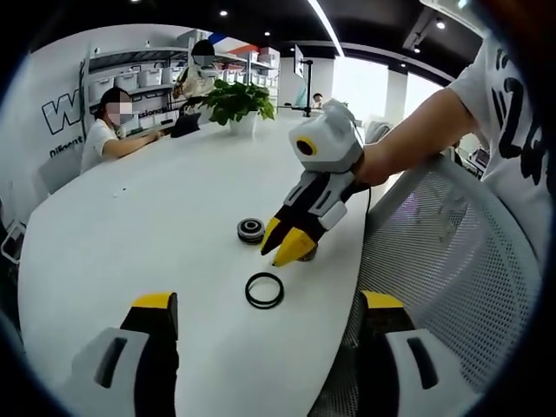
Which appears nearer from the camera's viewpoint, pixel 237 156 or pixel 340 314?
pixel 340 314

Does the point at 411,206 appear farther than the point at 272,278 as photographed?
Yes

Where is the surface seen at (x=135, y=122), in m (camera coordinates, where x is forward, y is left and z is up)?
(1.547, 1.705, 1.091)

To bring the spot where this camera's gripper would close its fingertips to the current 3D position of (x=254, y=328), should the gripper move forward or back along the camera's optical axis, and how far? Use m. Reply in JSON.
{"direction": "forward", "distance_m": 0.051}

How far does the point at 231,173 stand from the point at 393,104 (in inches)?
209.69

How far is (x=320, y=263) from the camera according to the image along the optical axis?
0.244 metres

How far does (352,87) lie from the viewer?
383.7cm

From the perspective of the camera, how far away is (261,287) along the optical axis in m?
0.211

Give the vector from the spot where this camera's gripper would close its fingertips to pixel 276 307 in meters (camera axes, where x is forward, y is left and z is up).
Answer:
(0.074, 0.002, -0.051)

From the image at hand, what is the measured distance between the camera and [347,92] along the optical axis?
3.961 meters

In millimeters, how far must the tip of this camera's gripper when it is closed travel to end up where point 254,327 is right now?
87

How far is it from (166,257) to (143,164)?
543 mm

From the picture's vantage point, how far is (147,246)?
0.248 meters

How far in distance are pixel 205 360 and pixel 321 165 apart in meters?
0.256

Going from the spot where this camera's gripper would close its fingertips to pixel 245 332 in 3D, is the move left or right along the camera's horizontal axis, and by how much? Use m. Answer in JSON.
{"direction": "left", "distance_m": 0.035}

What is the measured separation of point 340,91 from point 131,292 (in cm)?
551.4

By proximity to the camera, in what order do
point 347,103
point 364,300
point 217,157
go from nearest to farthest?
1. point 364,300
2. point 217,157
3. point 347,103

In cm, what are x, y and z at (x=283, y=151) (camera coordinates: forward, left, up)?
(64.3, -3.0, 21.8)

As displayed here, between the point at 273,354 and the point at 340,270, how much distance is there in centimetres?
14.3

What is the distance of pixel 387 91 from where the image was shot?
3470 mm

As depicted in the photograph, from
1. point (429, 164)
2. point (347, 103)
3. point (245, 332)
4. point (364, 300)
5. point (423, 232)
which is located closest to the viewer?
point (364, 300)

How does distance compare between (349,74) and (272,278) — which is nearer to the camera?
(272,278)

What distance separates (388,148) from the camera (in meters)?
0.215

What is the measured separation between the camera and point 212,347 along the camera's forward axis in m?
0.143

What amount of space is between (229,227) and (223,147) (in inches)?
19.68

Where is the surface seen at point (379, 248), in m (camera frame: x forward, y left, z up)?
(0.268, -0.174, -0.062)

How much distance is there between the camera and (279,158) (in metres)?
0.577
